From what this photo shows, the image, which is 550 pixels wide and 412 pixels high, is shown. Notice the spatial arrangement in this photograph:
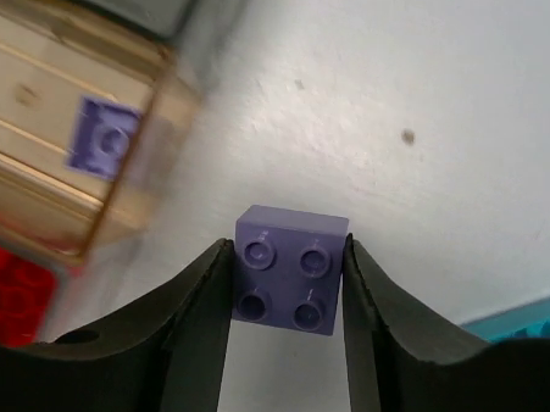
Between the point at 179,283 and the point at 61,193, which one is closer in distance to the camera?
the point at 179,283

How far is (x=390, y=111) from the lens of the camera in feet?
0.71

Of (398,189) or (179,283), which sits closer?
(179,283)

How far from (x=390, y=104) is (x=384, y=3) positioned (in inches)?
1.85

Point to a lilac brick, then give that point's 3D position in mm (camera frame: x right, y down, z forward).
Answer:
(290, 287), at (5, 24, 145)

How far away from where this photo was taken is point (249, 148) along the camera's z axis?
0.22m

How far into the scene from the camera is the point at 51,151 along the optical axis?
8.99 inches

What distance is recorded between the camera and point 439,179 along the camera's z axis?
0.714 ft

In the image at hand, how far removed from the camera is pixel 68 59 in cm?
22.6

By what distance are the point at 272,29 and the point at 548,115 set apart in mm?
135

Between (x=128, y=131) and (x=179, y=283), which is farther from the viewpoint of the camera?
(x=128, y=131)

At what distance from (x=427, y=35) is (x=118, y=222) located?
0.16m

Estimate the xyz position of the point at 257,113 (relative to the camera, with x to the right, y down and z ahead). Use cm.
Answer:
(-0.8, -4.3, 22.2)

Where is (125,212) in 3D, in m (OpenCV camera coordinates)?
(-0.057, 0.002, 0.185)

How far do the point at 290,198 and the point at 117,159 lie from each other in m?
0.08

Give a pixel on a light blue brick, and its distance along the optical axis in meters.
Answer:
[539,317], 0.199 meters

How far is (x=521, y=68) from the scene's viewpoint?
0.21 m

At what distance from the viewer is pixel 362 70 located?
0.715ft

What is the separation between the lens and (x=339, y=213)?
8.73 inches
